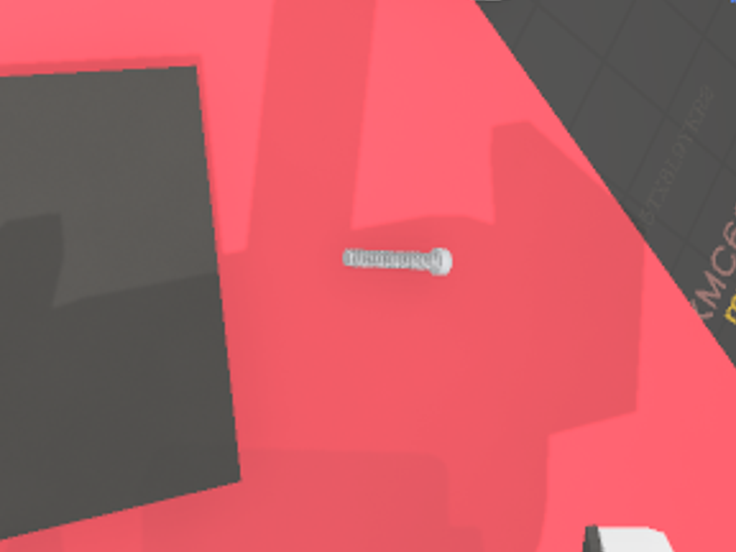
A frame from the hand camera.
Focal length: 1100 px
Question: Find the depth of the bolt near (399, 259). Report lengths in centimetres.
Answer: Roughly 24.8 cm

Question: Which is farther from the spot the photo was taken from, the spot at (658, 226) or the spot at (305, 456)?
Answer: The spot at (658, 226)

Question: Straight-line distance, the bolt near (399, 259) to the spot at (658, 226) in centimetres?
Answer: Roughly 8.1 cm

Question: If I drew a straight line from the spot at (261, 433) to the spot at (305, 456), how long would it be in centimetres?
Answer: Roughly 1.2 cm

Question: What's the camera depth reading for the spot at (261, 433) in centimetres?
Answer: Roughly 24.1 cm

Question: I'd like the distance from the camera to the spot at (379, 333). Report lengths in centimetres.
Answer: Roughly 25.3 cm

